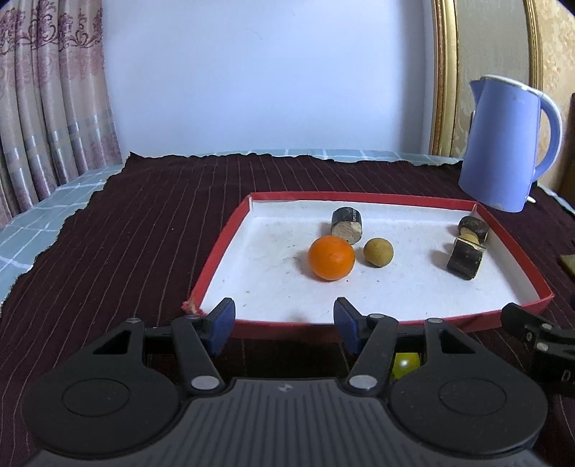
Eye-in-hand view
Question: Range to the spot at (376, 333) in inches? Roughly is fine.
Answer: 3 inches

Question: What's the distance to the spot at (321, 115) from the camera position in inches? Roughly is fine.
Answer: 32 inches

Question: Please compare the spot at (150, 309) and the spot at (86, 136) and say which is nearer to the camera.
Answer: The spot at (150, 309)

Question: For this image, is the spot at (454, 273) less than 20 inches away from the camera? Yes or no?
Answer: Yes

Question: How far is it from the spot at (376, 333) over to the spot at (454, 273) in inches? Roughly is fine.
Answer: 8 inches

